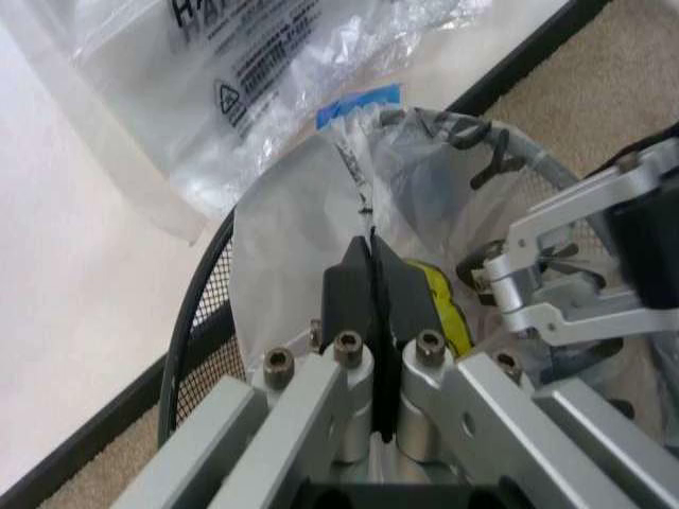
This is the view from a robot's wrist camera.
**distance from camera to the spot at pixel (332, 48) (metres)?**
Roughly 0.315 metres.

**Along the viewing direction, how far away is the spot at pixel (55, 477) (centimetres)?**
Roughly 44.8 centimetres.

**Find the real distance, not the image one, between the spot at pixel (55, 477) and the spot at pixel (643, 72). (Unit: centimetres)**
Roughly 91.0 centimetres.

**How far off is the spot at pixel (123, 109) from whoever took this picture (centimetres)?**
Roughly 22.8 centimetres.

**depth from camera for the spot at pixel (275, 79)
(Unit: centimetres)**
Roughly 29.8 centimetres.

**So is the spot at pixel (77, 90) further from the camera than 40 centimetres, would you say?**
No.

